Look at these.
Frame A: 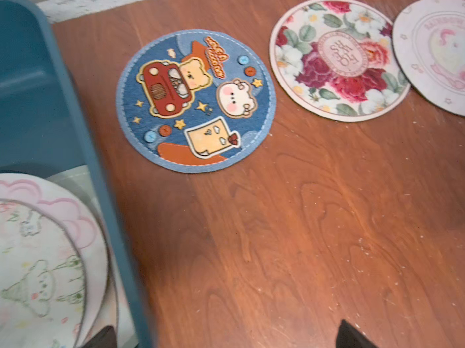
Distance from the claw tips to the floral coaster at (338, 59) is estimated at 12.6 in.
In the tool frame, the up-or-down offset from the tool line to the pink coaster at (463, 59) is 4.5 in up.
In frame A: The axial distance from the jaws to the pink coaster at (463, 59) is 10.6 in.
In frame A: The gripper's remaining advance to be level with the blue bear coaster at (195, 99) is 8.8 in.
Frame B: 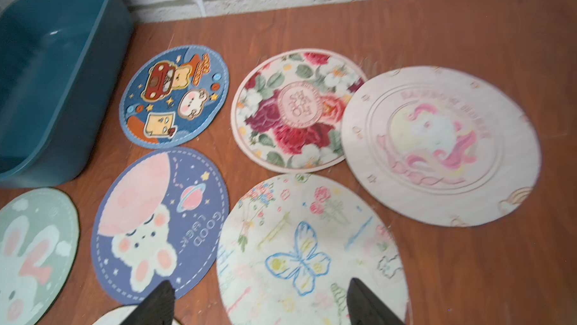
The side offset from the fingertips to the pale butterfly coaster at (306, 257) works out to 1.7 in to the right.
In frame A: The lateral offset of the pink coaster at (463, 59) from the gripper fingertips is 11.8 in to the right.
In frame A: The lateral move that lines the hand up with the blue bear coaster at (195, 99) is 1.6 in to the left.
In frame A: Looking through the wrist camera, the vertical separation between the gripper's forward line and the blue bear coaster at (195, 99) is 2.8 in up.
